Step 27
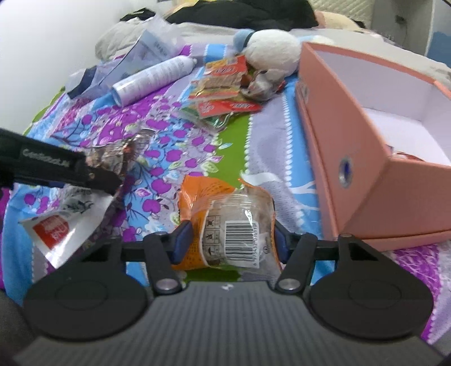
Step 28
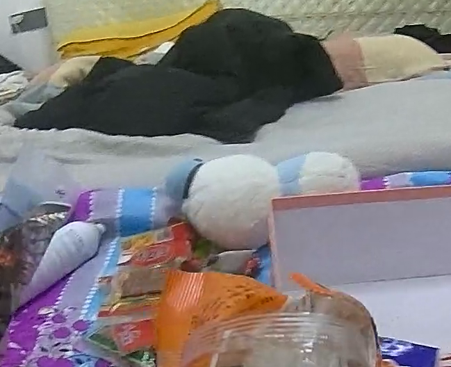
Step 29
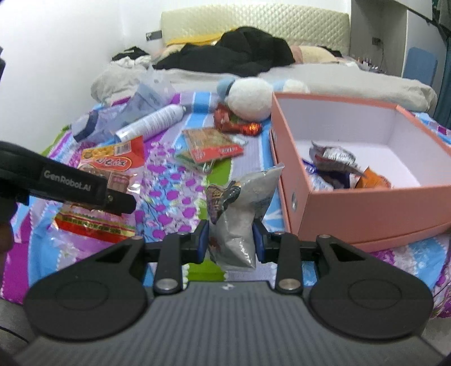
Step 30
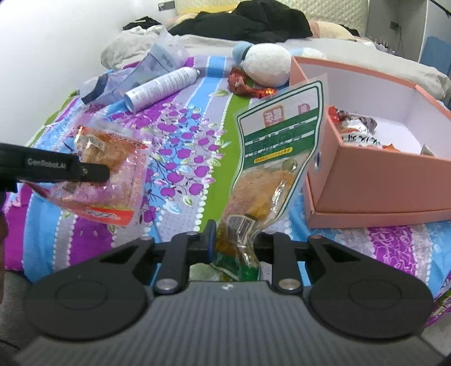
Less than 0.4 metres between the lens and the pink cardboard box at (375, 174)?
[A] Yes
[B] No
A
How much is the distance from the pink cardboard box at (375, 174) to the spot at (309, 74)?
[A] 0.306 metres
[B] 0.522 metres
A
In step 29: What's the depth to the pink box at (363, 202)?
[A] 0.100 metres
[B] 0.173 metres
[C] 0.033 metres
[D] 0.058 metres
B
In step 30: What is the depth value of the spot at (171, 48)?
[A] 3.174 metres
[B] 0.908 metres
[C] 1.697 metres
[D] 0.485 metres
D
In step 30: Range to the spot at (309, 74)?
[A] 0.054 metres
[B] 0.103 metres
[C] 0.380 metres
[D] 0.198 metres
C
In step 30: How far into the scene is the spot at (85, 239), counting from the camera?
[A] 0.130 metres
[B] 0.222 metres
B
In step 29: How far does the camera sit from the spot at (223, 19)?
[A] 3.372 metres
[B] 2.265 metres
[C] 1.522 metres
C
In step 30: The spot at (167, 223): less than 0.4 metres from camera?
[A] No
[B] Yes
B
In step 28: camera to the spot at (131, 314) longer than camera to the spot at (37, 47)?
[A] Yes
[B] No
B
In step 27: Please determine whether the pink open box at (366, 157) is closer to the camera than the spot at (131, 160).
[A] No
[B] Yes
B
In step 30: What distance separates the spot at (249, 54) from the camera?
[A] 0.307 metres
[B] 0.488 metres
B
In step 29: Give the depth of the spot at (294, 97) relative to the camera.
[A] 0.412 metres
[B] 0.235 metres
A
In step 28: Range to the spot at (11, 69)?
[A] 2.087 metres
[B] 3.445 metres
A
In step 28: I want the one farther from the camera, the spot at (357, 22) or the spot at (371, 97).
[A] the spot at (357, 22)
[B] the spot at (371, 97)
A
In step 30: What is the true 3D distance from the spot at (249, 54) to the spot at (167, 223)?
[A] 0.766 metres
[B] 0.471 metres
B
